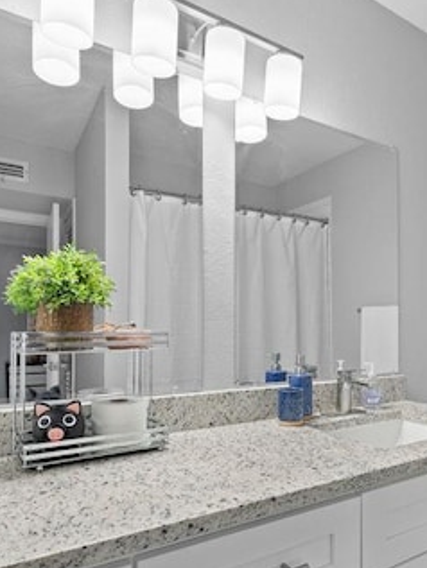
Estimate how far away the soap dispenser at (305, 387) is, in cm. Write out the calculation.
Edges: (299, 353), (304, 420)
Real size ≈ 20.9 cm
Size in the image = √((304 − 299)² + (420 − 353)²) = 67 px
Focal length ≈ 460 px
Depth = focal length × real size / size in the image = 460 × 20.9 / 67 = 143.5 cm
